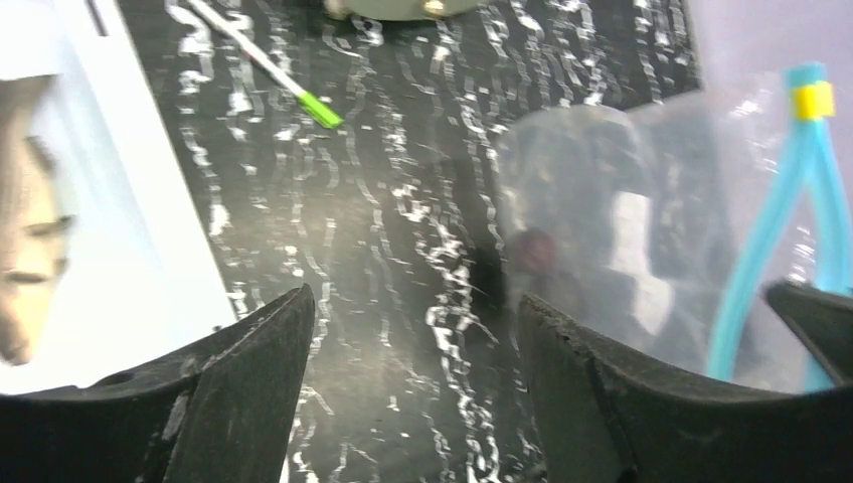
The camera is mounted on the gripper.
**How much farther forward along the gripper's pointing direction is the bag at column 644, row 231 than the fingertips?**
9.7 cm

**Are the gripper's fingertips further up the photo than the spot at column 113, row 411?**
yes

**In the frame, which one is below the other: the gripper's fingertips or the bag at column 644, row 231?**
the gripper's fingertips

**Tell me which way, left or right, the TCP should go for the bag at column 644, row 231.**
right

